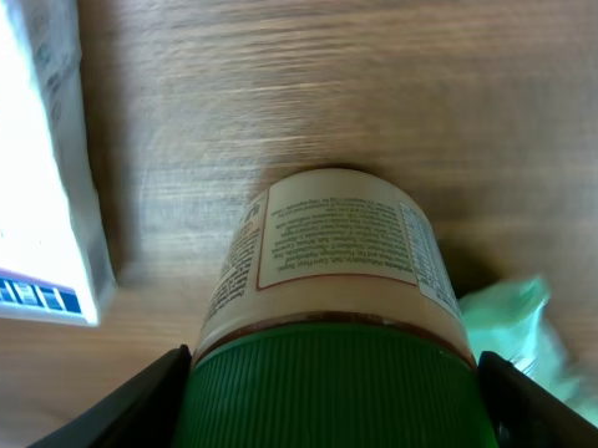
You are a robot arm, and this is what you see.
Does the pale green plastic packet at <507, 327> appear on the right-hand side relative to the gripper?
Yes
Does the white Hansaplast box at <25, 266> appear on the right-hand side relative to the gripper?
No
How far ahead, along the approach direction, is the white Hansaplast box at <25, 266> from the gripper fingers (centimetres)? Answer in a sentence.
Depth-wise, along the approach, the white Hansaplast box at <25, 266> lies in front of the fingers by 3.3 cm.
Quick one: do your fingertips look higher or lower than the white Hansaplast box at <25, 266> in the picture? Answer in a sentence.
In the picture, the fingertips appear lower than the white Hansaplast box at <25, 266>.
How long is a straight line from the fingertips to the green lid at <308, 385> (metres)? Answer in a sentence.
The separation between the fingertips and the green lid at <308, 385> measures 0.036 m.
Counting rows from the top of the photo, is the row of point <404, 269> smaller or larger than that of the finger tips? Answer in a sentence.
The row number is smaller for point <404, 269>.
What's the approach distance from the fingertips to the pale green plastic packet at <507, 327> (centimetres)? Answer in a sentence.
The gripper's remaining advance to be level with the pale green plastic packet at <507, 327> is 2.6 cm.
